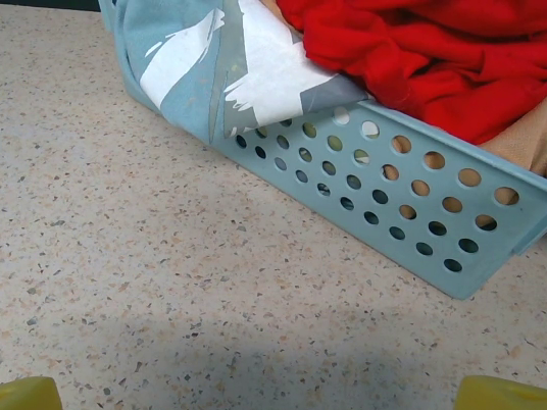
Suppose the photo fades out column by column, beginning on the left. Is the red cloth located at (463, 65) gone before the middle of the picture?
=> no
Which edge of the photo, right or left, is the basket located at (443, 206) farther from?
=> left
